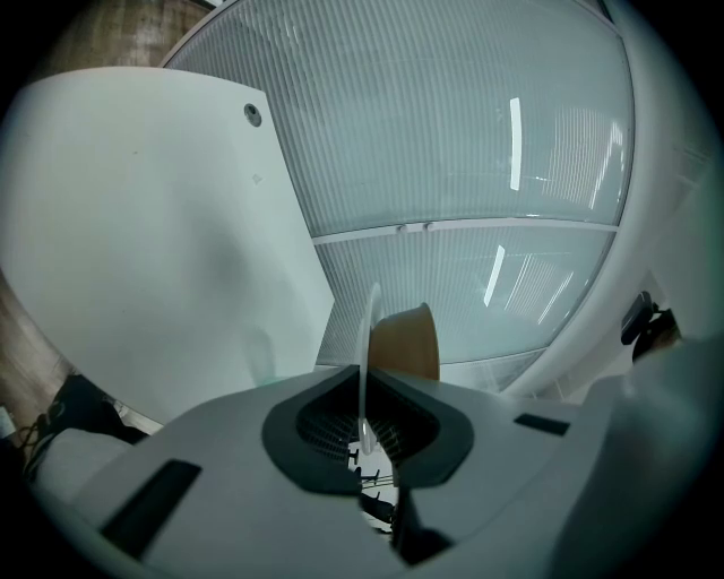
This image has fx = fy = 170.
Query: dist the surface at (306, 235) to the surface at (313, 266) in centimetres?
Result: Approx. 11.2 cm
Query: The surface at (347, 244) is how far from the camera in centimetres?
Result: Approx. 68.0 cm
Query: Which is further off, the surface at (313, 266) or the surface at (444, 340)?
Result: The surface at (444, 340)
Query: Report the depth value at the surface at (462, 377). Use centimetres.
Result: Approx. 133.5 cm
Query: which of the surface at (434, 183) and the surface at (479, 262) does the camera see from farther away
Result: The surface at (479, 262)
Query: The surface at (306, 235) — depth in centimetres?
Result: Approx. 55.3 cm
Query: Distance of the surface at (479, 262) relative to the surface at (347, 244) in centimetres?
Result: Approx. 57.2 cm
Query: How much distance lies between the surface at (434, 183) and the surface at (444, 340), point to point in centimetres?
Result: Approx. 90.9 cm
